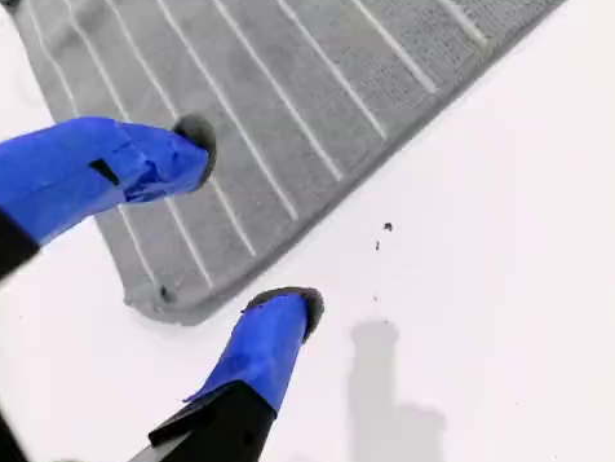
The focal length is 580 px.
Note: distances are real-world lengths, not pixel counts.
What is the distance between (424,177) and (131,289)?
14.2 cm

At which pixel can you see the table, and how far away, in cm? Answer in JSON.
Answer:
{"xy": [573, 247], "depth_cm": 17.6}

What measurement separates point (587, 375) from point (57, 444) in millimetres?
224

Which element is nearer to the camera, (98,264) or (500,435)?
(500,435)

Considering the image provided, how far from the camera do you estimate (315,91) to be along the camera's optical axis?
9.29 inches

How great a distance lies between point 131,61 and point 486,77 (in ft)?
0.600

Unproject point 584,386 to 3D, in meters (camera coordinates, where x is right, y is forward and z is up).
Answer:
(0.081, 0.167, -0.045)

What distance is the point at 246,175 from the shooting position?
0.802ft

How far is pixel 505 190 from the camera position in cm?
19.0

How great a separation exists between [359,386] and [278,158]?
9.5 cm

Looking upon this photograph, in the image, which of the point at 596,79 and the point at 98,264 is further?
the point at 98,264

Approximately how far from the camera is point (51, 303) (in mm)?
291

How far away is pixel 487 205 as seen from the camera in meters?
0.192

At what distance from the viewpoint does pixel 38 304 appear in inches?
11.63

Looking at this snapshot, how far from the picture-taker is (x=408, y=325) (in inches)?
7.79

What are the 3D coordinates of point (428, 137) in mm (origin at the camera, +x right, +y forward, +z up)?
(43, 208, 34)

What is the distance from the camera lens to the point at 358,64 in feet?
0.749

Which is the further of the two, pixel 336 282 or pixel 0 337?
pixel 0 337
